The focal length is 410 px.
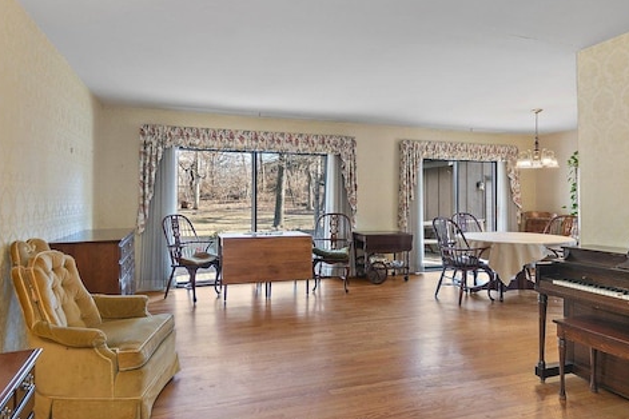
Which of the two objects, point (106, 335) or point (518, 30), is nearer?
point (106, 335)

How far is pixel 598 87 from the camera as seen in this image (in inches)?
117

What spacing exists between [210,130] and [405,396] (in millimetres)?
4014

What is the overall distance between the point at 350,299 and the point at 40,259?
335cm

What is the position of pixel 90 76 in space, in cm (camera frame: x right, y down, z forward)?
(-212, -125, 372)

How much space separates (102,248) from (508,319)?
3.74 metres

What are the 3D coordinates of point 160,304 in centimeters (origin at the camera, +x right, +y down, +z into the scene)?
(-168, 103, 445)

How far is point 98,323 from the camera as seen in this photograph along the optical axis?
8.24ft

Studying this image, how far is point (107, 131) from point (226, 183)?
5.31ft

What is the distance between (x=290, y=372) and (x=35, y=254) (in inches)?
68.4

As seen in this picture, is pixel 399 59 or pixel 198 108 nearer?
pixel 399 59

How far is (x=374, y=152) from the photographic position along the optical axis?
6.29m

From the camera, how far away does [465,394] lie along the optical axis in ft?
8.34

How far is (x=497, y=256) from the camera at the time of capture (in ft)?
15.1

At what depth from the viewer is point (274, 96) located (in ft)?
14.7

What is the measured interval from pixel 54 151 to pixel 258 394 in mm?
2369

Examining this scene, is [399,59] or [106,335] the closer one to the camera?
[106,335]

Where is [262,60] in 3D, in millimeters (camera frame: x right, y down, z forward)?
(-436, -1239, 3310)

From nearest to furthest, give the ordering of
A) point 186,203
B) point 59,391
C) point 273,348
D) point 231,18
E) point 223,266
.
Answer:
1. point 59,391
2. point 231,18
3. point 273,348
4. point 223,266
5. point 186,203

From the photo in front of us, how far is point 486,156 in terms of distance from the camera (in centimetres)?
689

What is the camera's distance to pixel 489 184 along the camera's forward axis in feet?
23.6

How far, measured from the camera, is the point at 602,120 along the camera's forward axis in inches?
116

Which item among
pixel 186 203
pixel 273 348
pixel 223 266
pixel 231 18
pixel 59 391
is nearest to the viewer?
pixel 59 391
